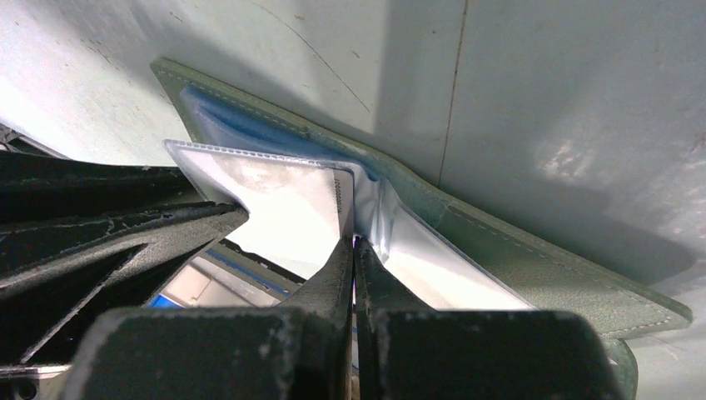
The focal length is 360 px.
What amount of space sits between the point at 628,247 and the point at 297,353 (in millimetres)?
83

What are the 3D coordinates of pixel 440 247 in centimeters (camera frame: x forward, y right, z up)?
(10.3, 2.4, -1.3)

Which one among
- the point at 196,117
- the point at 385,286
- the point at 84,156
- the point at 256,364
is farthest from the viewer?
the point at 84,156

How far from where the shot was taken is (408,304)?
79mm

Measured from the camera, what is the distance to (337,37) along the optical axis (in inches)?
2.84

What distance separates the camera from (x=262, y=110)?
102 millimetres

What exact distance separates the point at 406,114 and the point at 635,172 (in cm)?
4.5

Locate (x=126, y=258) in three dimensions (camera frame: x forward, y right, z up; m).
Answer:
(0.115, -0.074, -0.018)

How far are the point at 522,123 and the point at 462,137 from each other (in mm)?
13

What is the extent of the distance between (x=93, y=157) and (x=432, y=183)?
0.305 meters

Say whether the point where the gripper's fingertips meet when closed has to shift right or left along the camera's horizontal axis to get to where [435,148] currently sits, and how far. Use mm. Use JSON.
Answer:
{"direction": "right", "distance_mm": 19}

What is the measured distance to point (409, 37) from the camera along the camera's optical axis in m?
0.064

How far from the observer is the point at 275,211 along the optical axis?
0.138m

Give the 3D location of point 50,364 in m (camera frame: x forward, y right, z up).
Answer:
(0.119, -0.103, -0.055)

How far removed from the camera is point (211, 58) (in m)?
0.099

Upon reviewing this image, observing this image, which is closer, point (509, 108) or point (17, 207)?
point (509, 108)

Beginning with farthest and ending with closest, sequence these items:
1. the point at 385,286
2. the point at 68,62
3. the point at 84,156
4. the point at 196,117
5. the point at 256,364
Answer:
the point at 84,156 > the point at 68,62 > the point at 196,117 > the point at 385,286 > the point at 256,364

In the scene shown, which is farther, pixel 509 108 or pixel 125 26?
pixel 125 26

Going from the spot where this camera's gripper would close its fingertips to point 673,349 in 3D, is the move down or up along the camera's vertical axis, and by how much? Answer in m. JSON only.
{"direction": "down", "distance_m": 0.027}

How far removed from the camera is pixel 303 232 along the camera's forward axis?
0.148m

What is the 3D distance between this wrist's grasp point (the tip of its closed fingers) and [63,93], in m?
0.177

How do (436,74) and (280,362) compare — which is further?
(436,74)

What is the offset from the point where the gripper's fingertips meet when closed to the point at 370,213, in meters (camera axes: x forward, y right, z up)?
(-0.035, 0.005, 0.013)

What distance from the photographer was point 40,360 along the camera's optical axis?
116mm

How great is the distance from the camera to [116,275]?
4.64 inches

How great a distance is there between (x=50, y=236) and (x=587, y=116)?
0.129 meters
